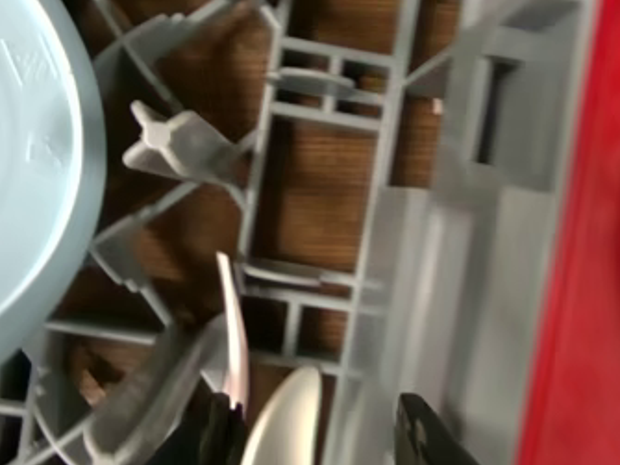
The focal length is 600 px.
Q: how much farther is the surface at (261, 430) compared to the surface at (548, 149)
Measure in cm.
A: approx. 7.2 cm
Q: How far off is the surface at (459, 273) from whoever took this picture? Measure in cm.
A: approx. 10.4 cm
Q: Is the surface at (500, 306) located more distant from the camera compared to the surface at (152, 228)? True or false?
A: false
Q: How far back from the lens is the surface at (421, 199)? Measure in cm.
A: approx. 12.8 cm
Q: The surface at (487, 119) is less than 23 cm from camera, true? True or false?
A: true
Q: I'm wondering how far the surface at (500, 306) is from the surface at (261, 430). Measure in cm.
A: approx. 9.1 cm
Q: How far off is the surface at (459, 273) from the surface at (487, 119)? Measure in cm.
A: approx. 2.9 cm
